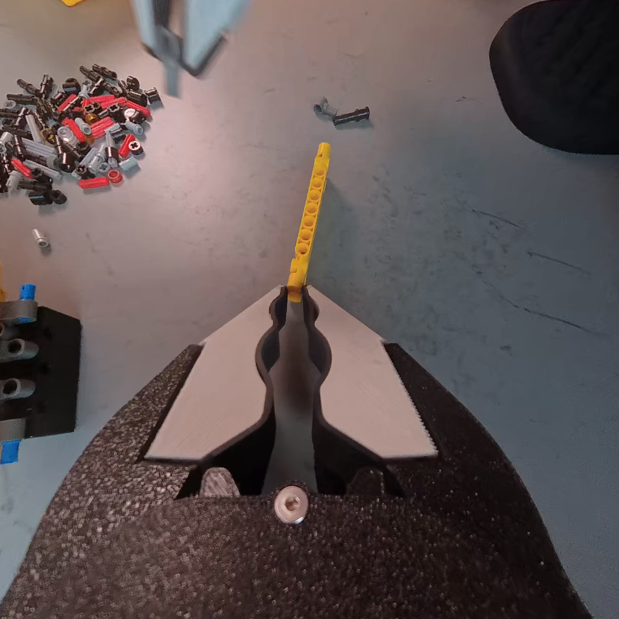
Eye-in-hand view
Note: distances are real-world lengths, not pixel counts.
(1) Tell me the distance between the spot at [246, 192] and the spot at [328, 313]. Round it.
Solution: My estimate is 4 inches.
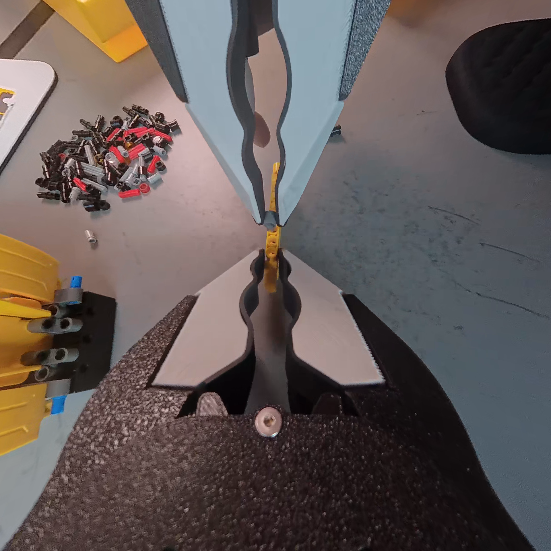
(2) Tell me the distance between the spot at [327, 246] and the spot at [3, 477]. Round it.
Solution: My estimate is 10 inches.
